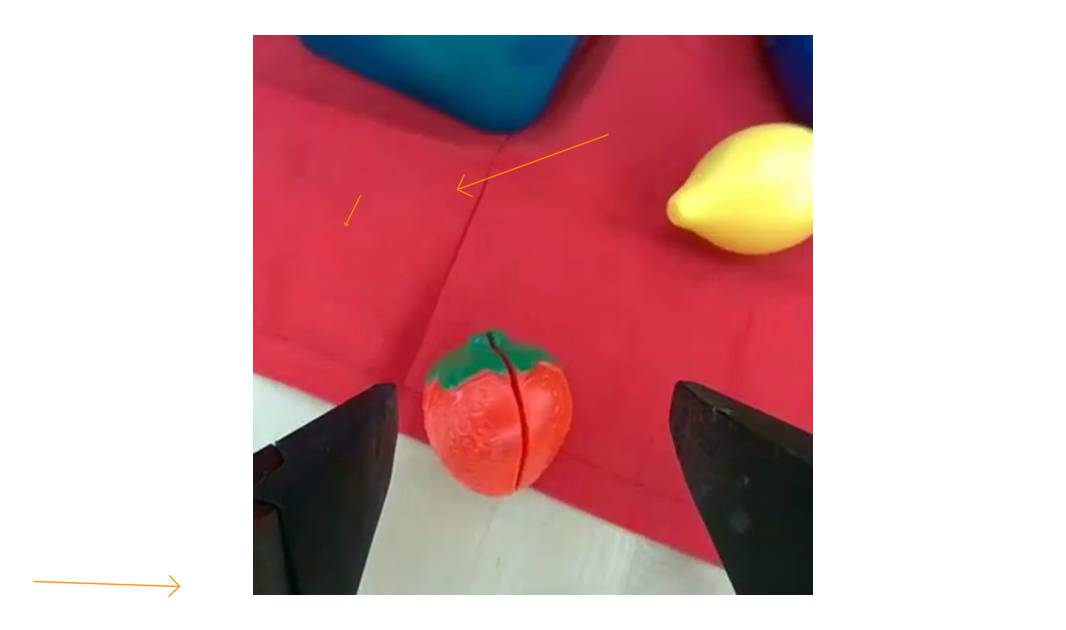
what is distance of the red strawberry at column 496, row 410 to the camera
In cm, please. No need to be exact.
13
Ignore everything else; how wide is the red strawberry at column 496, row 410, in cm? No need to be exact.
4
